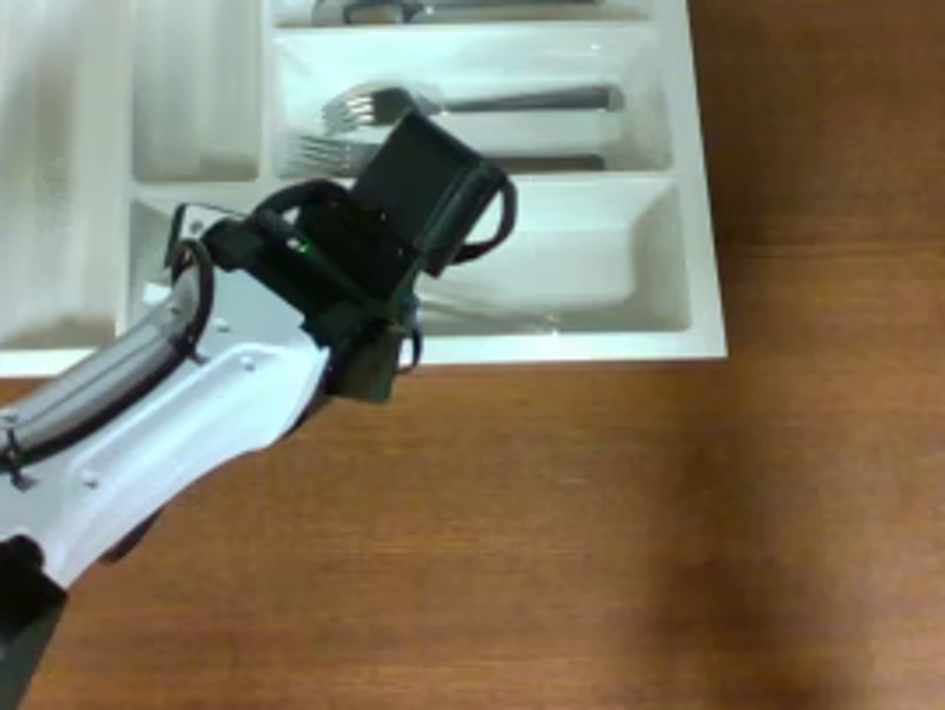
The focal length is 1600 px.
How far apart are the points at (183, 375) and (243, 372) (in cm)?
2.6
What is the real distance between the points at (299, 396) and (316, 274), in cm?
5.2
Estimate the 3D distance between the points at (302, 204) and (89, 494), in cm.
33.0
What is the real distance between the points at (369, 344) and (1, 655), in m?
0.230
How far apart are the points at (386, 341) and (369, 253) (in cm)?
5.2
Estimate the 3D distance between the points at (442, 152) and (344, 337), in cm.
11.0
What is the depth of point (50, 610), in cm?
44.5
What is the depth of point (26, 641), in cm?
43.5
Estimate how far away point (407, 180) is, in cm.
68.1
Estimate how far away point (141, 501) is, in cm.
52.9
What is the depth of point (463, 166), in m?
0.676
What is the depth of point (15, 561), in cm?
45.4
